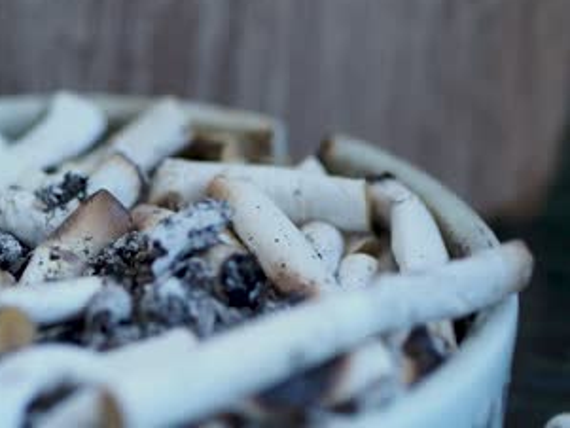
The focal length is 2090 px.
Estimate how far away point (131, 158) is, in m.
0.276
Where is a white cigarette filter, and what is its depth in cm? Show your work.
Location: (277, 186)
Edges: (156, 173), (368, 205)
Apparent span = sqrt((368 - 156)^2 + (205 - 173)^2) = 214 px
Actual span: about 2.7 cm
Distance from the camera = focal length * actual span / apparent span = 2090 * 2.7 / 214 = 26.4 cm
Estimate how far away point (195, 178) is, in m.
0.267
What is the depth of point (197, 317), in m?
0.225
